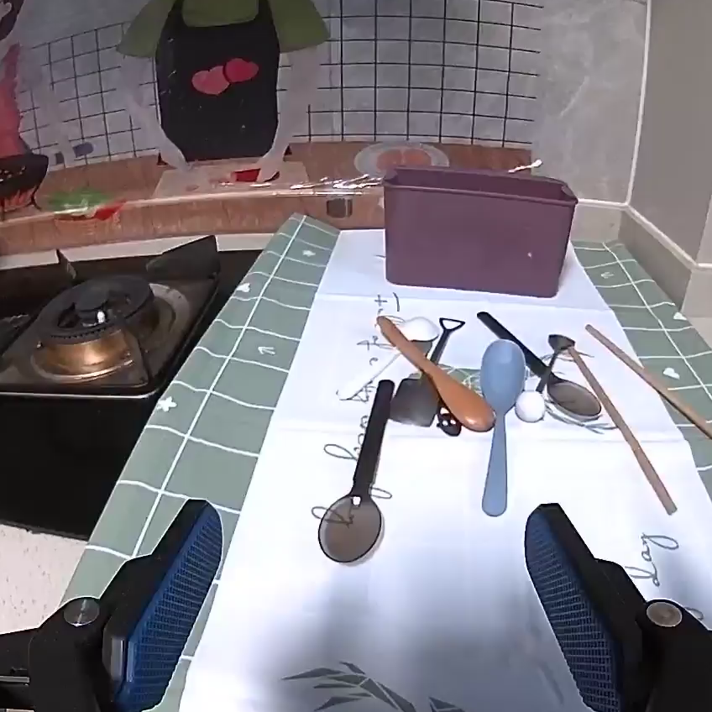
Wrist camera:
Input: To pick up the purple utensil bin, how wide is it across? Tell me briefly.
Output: It's about 18.0 cm across.
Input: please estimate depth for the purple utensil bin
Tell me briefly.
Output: Somewhere near 47.8 cm.
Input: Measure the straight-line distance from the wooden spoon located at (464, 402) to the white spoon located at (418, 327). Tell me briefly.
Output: Around 11.2 cm.
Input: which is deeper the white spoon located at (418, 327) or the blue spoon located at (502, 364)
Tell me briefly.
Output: It would be the white spoon.
